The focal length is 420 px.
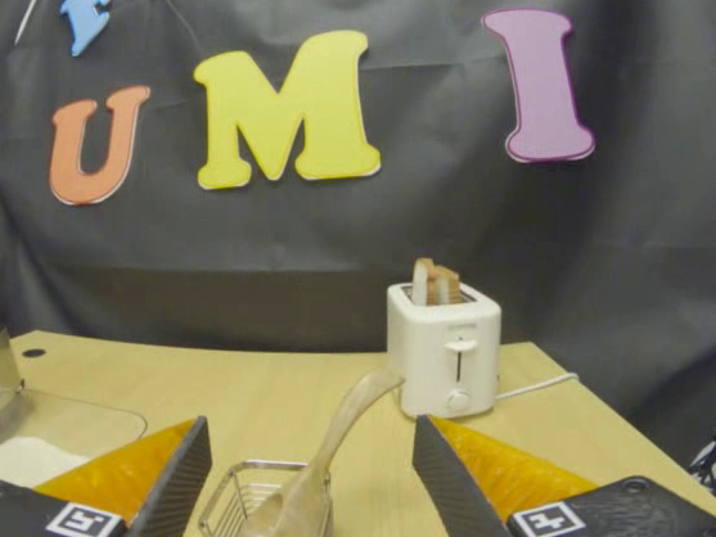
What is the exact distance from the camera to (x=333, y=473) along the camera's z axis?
396mm

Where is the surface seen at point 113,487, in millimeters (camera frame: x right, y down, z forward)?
(-61, 66, 82)

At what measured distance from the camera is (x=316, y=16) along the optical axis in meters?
0.709

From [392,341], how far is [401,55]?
1.810 feet

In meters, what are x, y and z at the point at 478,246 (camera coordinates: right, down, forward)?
(0.205, -0.044, 0.695)

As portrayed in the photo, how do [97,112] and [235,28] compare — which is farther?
[97,112]

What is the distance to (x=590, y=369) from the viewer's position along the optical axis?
0.674 metres

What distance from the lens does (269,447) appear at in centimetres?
44.5

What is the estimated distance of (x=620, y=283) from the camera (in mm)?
642

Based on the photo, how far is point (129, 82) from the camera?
2.805ft

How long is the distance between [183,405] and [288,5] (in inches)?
34.70

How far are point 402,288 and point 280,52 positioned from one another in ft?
1.868

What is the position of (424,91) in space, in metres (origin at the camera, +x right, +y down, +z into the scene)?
(0.123, -0.342, 0.666)

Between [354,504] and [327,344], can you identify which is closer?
[354,504]

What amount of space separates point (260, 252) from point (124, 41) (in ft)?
2.613

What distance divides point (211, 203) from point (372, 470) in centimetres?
63.3

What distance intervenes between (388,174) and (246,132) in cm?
29.8

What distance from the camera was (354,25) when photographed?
0.688 metres

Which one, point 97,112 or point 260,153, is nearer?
point 260,153

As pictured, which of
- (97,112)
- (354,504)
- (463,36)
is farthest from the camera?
(97,112)

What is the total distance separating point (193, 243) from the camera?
801 mm

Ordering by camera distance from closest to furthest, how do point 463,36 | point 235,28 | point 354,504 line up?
1. point 354,504
2. point 463,36
3. point 235,28

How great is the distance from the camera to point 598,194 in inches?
24.63
